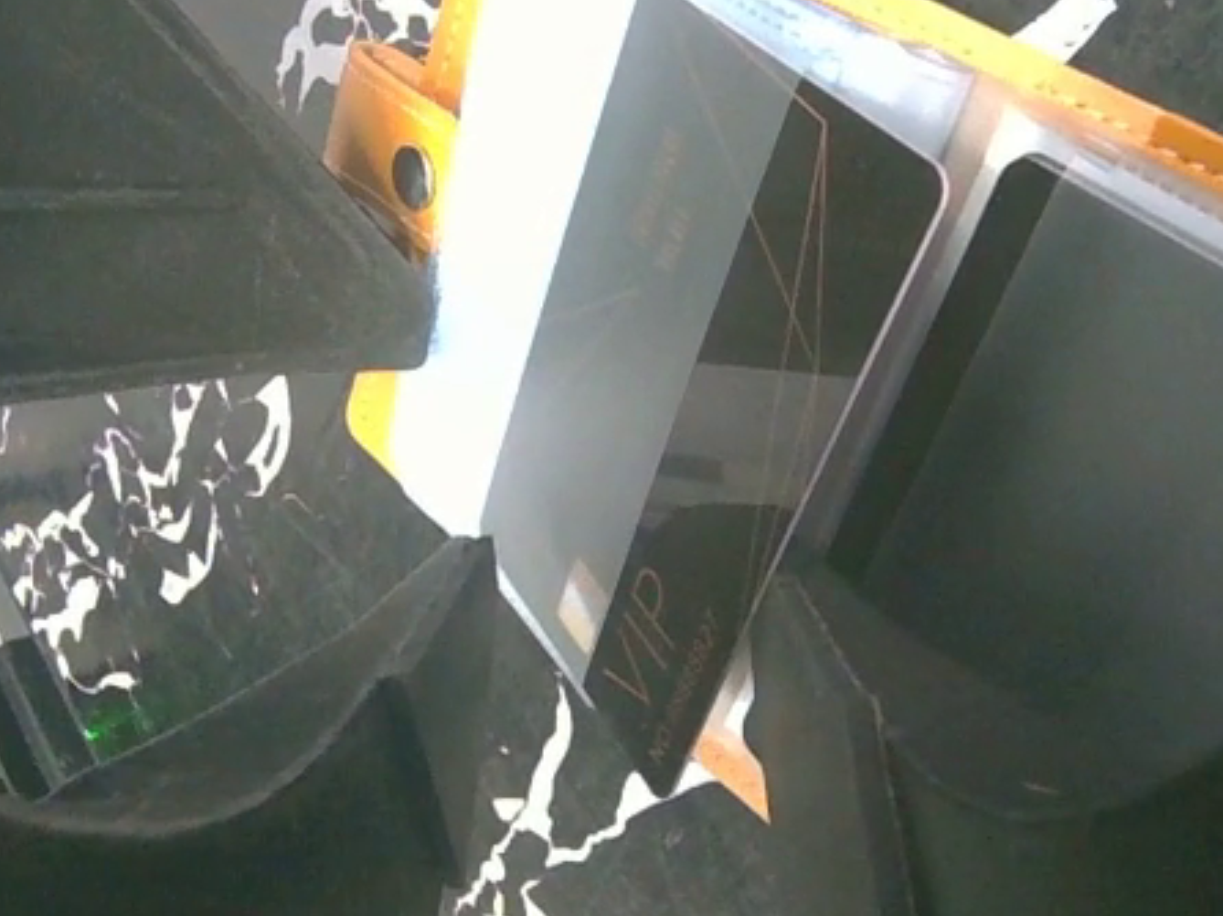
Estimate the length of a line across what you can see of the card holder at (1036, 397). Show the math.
Physical size ≈ 5.5 cm
Edges: (939, 615), (1164, 114)
Size in pixels = √((1164 - 939)² + (615 - 114)²) = 549 px
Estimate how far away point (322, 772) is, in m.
0.075
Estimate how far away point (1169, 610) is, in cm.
11.1
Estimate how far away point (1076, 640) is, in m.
0.118
